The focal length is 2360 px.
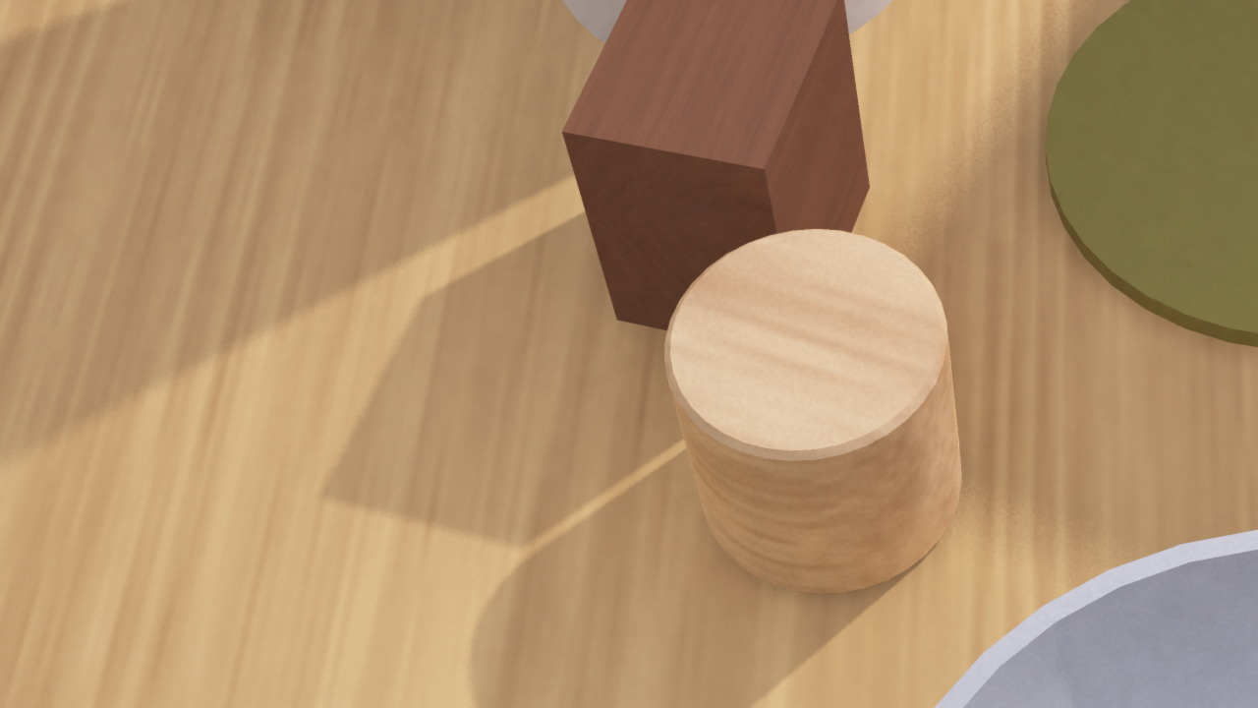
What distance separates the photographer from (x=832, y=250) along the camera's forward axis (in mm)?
363

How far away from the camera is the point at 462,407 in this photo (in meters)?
0.409

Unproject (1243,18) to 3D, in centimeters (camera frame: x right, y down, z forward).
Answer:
(11.1, -6.0, 42.5)

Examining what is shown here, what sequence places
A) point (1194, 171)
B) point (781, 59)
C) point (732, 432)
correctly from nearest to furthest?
point (732, 432) → point (781, 59) → point (1194, 171)

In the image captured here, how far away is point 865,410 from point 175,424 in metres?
0.136

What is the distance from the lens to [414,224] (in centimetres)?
43.5

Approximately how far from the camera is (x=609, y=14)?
444 millimetres

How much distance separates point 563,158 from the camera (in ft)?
1.438

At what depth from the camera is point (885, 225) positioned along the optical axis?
1.367 ft

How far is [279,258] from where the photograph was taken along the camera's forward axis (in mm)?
436

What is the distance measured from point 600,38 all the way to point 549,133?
0.024 m

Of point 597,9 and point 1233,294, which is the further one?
point 597,9

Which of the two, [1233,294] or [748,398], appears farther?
[1233,294]

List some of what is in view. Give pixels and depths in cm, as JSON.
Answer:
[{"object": "block", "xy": [714, 139], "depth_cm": 36.8}]

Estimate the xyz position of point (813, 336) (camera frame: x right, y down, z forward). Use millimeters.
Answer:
(28, -3, 354)

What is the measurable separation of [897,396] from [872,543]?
3.0 centimetres

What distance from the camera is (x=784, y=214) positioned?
377 millimetres
